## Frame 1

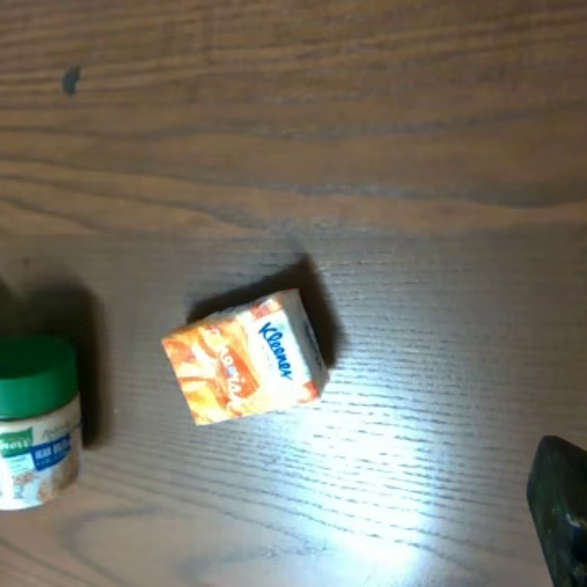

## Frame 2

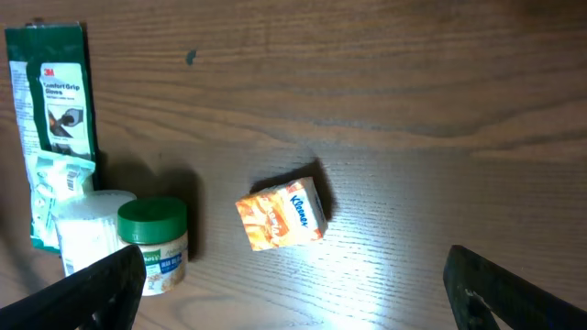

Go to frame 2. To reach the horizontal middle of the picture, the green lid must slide right.
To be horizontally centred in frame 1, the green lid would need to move right.
